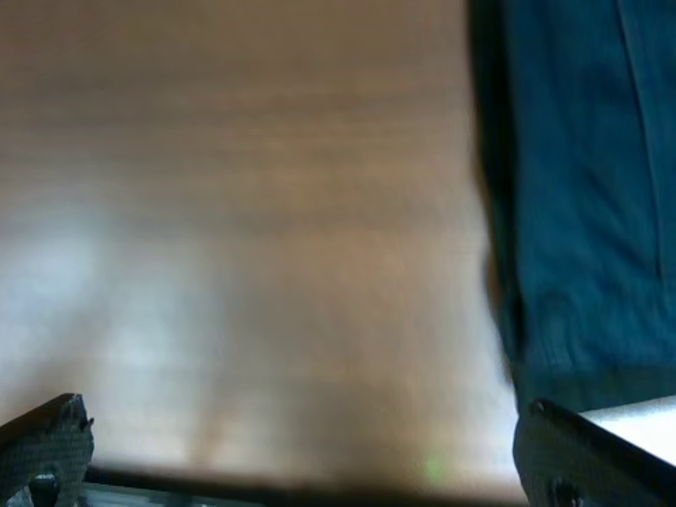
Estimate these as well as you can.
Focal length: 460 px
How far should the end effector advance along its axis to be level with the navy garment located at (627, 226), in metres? 0.135
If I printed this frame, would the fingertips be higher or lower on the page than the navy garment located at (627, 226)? Lower.
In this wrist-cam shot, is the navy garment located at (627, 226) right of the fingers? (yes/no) Yes.
